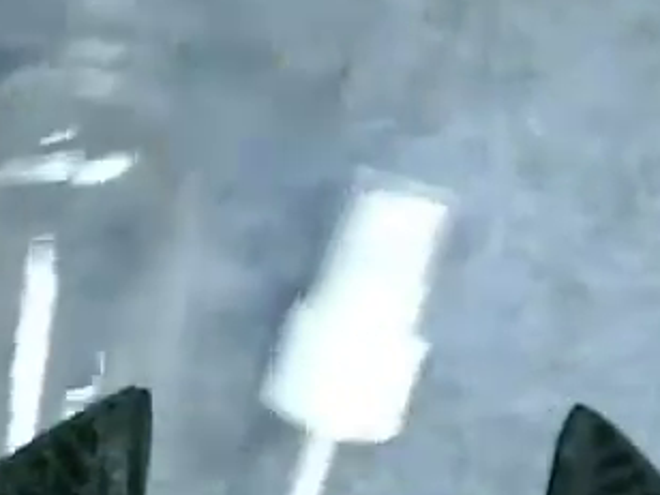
Give me the range from the camera to pixel (273, 95). Give it in m.
=> Depth: 0.165 m.
Depth reading at pixel (391, 408) (m)?
=> 0.160 m or so.
How far is pixel (181, 11) from me, looking through this camera (m)?
=> I'd estimate 0.161 m.
Distance of pixel (455, 337) from camera < 0.4 m?
=> yes
What distance separates pixel (468, 303) from the camera (m)?
=> Somewhere near 0.175 m.
What is the distance between the camera and pixel (121, 311) (m)?
=> Depth: 0.170 m.
Along the viewing direction, how far away is pixel (384, 133) (m)?
=> That's 0.168 m.
